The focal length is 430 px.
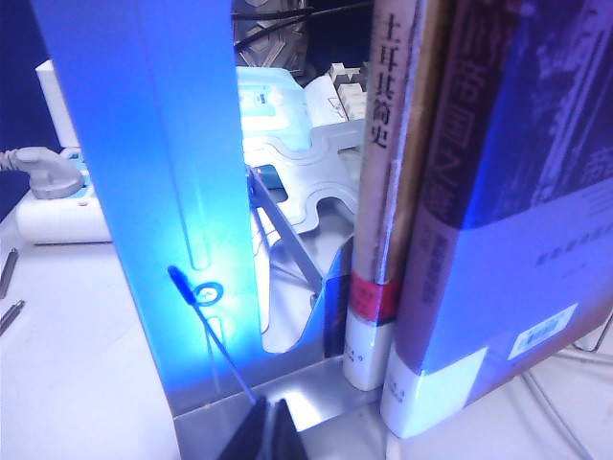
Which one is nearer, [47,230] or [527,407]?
[527,407]

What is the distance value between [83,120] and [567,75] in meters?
0.105

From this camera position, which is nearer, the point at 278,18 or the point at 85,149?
the point at 85,149

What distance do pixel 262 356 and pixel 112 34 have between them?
0.122 m

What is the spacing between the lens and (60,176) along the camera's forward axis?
0.330 meters

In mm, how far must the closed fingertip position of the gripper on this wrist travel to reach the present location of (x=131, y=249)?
54

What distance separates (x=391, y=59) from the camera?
10.2 cm

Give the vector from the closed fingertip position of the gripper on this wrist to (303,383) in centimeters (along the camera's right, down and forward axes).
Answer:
(0.4, 2.7, 8.9)

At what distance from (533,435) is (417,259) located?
148mm

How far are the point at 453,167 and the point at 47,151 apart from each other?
317 mm

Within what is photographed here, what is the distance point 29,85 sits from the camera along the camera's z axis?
36.9 centimetres

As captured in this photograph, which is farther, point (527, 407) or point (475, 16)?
point (527, 407)

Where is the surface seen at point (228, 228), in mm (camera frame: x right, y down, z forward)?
(-25, -1, 125)

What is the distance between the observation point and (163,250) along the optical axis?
4.65 inches

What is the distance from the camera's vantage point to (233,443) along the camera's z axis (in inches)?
3.14

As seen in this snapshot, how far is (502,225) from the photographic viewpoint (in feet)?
0.400

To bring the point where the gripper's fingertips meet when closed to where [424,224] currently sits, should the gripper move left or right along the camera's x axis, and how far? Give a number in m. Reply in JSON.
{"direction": "right", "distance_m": 0.041}

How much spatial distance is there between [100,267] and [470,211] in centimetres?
28.6

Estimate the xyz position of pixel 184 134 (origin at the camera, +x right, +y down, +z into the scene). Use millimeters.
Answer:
(-31, -23, 103)

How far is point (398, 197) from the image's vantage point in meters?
0.124

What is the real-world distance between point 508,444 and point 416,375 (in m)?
0.095

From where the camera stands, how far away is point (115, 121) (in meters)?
0.093

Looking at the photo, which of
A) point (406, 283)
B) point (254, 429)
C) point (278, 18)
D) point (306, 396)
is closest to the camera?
point (254, 429)

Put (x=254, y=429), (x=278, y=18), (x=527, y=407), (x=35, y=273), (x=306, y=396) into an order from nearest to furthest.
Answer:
(x=254, y=429), (x=306, y=396), (x=527, y=407), (x=35, y=273), (x=278, y=18)

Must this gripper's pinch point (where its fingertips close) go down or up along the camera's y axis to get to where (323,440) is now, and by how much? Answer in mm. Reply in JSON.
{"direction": "down", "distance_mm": 66}

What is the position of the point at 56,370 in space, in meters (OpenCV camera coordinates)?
(-0.147, 0.079, 0.249)

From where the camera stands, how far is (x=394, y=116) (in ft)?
0.358
